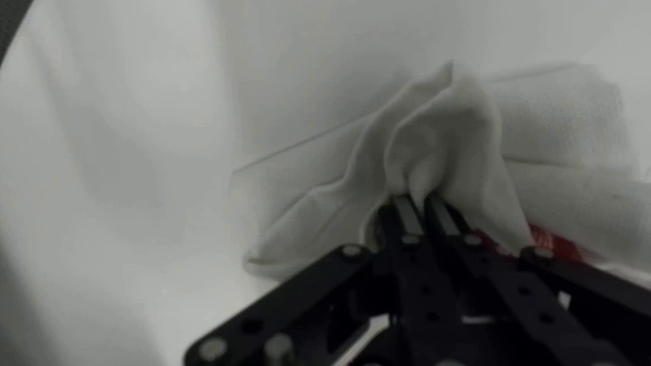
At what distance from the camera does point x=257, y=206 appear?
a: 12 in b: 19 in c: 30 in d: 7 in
d: 7 in
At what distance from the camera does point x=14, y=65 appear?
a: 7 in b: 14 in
a: 7 in
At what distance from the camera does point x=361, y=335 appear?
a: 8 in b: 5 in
b: 5 in
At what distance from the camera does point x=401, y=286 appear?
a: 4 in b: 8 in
a: 4 in
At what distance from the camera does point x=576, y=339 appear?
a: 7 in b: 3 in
b: 3 in
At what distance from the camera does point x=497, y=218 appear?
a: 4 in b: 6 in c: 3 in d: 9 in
b: 6 in
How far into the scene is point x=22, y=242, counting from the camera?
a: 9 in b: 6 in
a: 9 in
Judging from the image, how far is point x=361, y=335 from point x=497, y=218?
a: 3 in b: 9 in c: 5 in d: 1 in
a: 3 in
